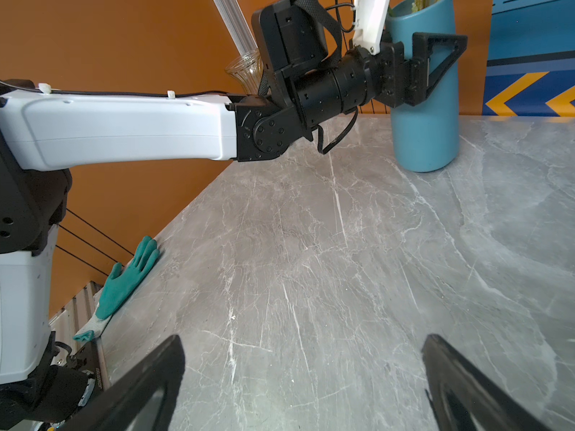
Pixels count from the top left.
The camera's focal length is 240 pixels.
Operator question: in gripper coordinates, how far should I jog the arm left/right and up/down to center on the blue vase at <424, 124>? 17.8 centimeters right, 3.2 centimeters up
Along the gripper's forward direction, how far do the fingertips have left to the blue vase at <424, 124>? around 29.5 centimeters
